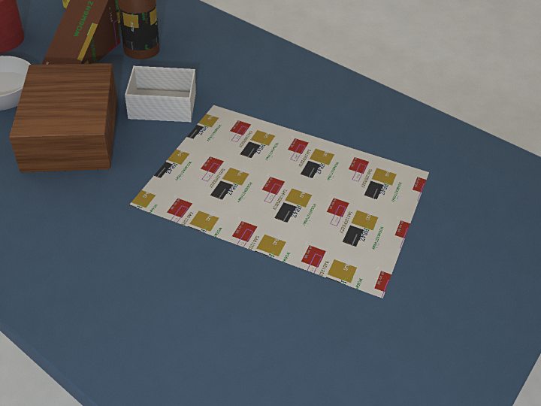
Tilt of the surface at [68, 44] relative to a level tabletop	35°
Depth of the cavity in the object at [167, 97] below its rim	36 mm
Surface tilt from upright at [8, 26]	1°
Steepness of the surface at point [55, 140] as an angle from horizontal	90°
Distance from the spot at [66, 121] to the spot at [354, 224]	348 mm
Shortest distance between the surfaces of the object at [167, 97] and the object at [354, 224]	9 mm
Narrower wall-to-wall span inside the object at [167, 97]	62 mm
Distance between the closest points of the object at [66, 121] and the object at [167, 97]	16 mm
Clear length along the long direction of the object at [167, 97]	79 mm
